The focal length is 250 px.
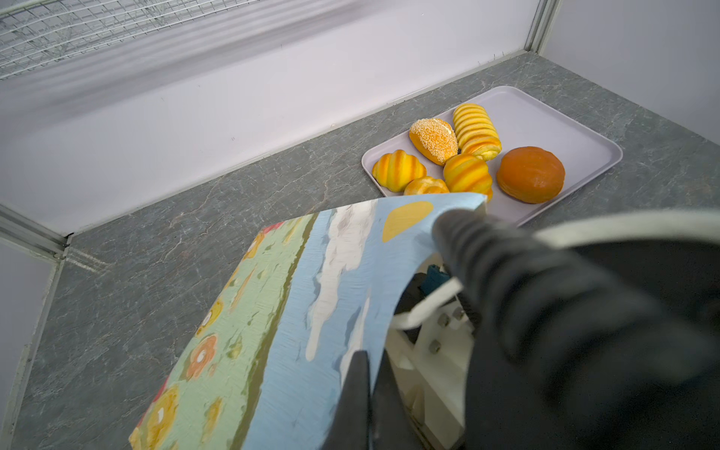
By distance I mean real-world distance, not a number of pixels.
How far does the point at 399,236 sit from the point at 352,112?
0.536 metres

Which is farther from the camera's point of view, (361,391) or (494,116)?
(494,116)

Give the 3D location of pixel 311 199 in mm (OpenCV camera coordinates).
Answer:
(-98, -38, 469)

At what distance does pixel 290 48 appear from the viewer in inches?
18.48

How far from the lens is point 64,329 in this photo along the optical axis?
0.389m

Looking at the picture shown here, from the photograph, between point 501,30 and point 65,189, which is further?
point 501,30

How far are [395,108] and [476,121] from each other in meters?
0.197

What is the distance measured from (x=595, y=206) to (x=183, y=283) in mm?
657

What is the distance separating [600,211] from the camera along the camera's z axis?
384 millimetres

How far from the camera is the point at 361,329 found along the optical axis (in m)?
0.101

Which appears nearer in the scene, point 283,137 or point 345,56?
point 345,56

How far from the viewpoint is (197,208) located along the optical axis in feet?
1.615

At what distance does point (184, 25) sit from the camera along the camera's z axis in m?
0.393

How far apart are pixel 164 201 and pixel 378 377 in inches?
23.98

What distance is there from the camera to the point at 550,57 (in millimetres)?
644

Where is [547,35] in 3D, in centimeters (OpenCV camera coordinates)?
(46.4, -44.3, 64.3)

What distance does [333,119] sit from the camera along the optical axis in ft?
1.927

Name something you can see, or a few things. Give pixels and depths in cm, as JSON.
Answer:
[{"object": "tray", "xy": [565, 128], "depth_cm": 47.9}]
